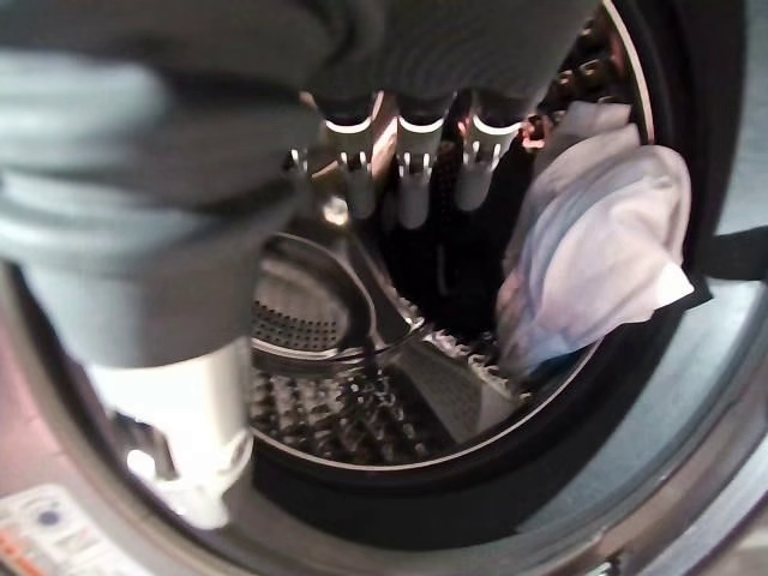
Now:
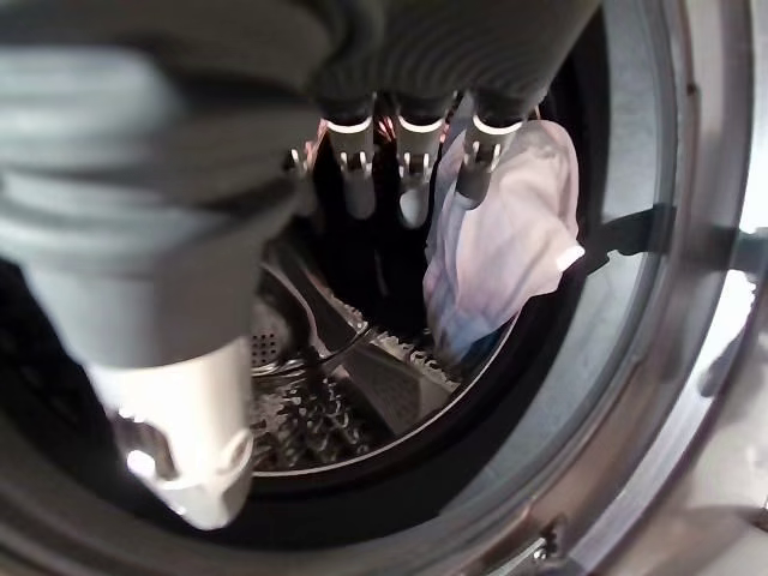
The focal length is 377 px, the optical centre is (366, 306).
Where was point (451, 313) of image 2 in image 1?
[528, 328]
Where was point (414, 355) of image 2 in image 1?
[472, 359]
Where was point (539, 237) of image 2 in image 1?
[643, 268]
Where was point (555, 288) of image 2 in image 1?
[648, 318]
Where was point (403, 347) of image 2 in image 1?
[461, 348]
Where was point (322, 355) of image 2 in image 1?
[378, 346]
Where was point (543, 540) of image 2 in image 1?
[608, 565]
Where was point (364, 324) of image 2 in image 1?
[419, 320]
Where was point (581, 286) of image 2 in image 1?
[678, 319]
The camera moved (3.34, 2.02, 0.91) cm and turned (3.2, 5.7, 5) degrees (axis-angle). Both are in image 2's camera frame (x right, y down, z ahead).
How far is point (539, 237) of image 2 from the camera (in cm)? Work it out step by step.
Match in image 1: (643, 268)
Lens distortion: small
Corrected for the turn = (643, 268) rotated by (-3.2, -5.7, -5) degrees = (585, 270)
Shift in x = 585 − 539 = 46 px
Pixels from centre = 585 − 366 = 219 px
Depth = (focal length × move right − pixels from centre × move ahead) / shift = (377 × 3.34 − 219 × 0.91) / 46 = (1259.18 − 199.29) / 46 = 1059.89 / 46 = 23.0 cm
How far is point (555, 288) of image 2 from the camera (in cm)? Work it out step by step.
Match in image 1: (648, 318)
Lens distortion: small
Corrected for the turn = (648, 318) rotated by (-3.2, -5.7, -5) degrees = (595, 316)
Shift in x = 595 − 555 = 40 px
Pixels from centre = 595 − 366 = 229 px
Depth = (focal length × move right − pixels from centre × move ahead) / shift = (377 × 3.34 − 229 × 0.91) / 40 = (1259.18 − 208.39) / 40 = 1050.79 / 40 = 26.3 cm
